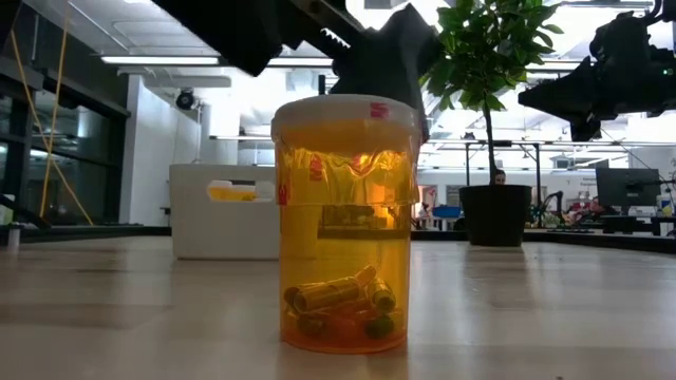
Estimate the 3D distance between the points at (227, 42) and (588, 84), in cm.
43.3
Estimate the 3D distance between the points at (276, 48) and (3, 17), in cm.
44.6
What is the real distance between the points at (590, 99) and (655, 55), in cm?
8.3
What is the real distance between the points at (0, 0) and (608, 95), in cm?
64.5
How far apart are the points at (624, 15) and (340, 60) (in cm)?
38.6
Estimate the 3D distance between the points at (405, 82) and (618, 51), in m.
0.31
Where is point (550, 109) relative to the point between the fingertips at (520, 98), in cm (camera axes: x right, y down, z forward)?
3.1, 1.7, -1.3
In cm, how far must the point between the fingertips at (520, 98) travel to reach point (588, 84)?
7.5
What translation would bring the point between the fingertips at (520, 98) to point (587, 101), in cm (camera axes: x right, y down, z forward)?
4.4, 1.9, -5.9
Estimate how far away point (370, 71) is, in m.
0.18
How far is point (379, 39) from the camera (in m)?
0.18
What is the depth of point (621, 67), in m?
0.33
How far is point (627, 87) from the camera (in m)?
0.35
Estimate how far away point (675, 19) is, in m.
0.39
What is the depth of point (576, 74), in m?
0.41
